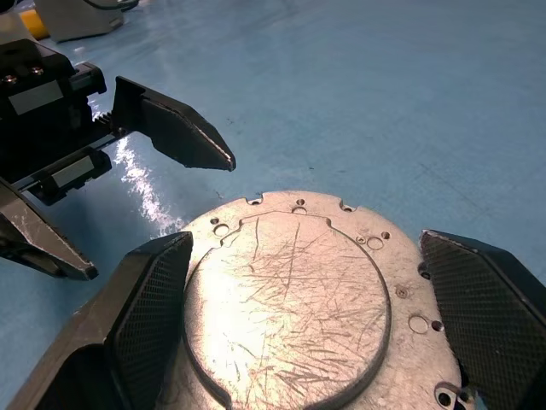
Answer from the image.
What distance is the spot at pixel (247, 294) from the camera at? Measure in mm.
Its depth is about 92 millimetres.
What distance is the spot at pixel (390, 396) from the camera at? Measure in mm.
Its depth is about 73 millimetres.
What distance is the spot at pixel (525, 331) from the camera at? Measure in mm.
Its depth is about 62 millimetres.
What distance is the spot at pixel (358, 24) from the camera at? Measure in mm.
Its depth is about 354 millimetres.
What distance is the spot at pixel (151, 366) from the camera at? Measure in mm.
Its depth is about 74 millimetres.
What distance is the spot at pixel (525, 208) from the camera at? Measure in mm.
Its depth is about 152 millimetres.
